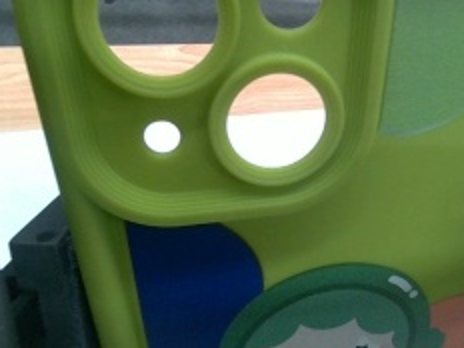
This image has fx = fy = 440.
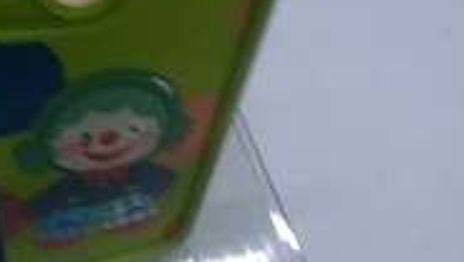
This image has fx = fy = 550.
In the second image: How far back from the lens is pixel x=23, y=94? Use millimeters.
about 122 millimeters
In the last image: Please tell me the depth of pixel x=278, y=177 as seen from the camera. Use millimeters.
about 262 millimeters
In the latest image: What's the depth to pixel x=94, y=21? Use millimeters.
about 113 millimeters
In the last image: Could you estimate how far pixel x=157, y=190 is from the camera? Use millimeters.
about 174 millimeters
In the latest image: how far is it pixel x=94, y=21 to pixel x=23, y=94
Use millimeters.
about 25 millimeters
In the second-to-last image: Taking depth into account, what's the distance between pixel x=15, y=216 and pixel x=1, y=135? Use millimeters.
about 59 millimeters
